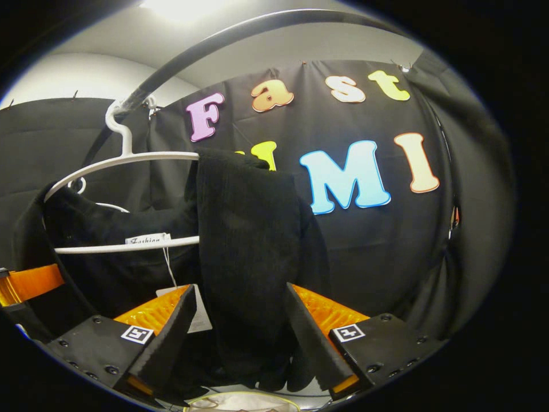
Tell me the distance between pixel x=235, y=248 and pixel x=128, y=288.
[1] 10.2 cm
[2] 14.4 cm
[2]
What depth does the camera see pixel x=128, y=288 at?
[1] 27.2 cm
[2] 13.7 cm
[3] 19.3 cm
[2]
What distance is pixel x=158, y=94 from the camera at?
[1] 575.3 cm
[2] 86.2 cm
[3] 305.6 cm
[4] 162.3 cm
[4]
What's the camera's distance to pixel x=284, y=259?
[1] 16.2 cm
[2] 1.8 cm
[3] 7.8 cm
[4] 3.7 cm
[1]
